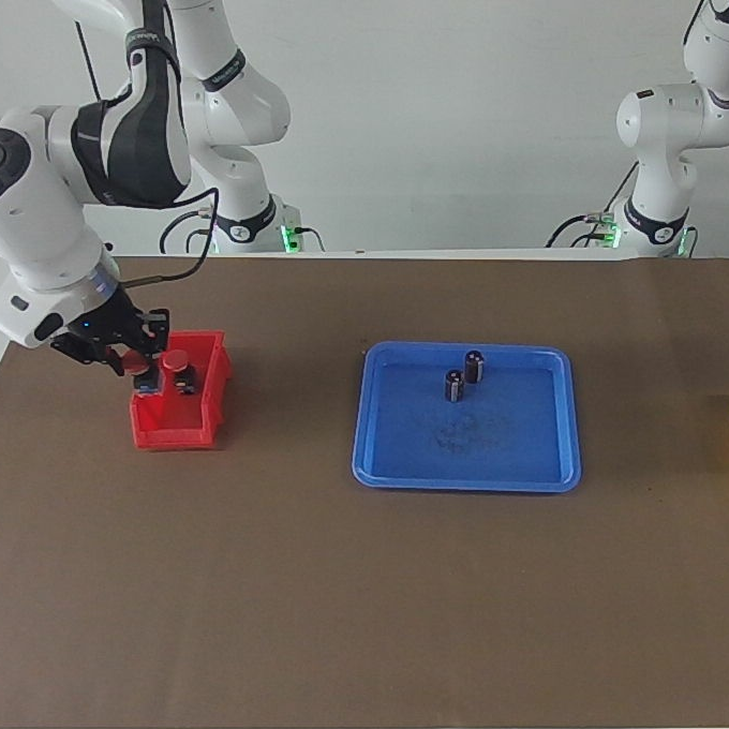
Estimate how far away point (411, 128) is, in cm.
172.2
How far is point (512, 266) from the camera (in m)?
1.239
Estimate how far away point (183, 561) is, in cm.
89.6
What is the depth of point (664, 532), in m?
0.932
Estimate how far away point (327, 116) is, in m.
1.684
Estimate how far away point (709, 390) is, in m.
1.071
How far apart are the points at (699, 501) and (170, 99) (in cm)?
84.9
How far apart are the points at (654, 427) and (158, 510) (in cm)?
75.1
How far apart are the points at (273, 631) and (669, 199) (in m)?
1.013
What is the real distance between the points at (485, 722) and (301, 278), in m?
0.797
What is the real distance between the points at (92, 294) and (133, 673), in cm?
46.8
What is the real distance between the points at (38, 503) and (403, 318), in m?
0.621
